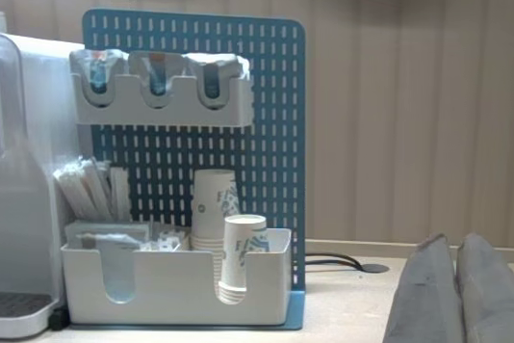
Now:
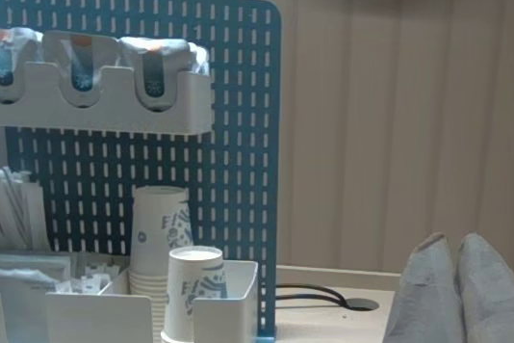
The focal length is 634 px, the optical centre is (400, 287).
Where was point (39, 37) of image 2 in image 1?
[126, 56]
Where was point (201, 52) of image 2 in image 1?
[245, 63]
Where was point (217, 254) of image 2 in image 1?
[261, 220]
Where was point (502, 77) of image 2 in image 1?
[488, 74]
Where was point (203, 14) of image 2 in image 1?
[244, 32]
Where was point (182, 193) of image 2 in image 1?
[230, 173]
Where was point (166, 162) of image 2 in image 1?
[216, 150]
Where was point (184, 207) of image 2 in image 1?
[233, 185]
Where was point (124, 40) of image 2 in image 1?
[189, 56]
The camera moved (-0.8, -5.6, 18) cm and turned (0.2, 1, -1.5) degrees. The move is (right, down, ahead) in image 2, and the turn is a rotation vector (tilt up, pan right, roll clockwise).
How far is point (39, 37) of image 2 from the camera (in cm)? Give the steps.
In image 1: (126, 56)
Lens distortion: small
Without the rotation = (126, 56) rotated by (-0.2, -1, 1.5) degrees = (119, 49)
Parallax in x = 119 - 39 = 80 px
Pixels from centre = 119 - 400 = -281 px
Depth = (focal length * move right - pixels from centre * move ahead) / parallax = (634 * (-0.8) - (-281) * 18) / 80 = (-507.2 - (-5058)) / 80 = 4550.8 / 80 = 56.9 cm
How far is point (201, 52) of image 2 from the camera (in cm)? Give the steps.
In image 1: (245, 63)
Lens distortion: small
Without the rotation = (245, 63) rotated by (-0.2, -1, 1.5) degrees = (239, 60)
Parallax in x = 239 - 201 = 38 px
Pixels from centre = 239 - 400 = -161 px
Depth = (focal length * move right - pixels from centre * move ahead) / parallax = (634 * (-0.8) - (-161) * 18) / 38 = (-507.2 - (-2898)) / 38 = 2390.8 / 38 = 62.9 cm
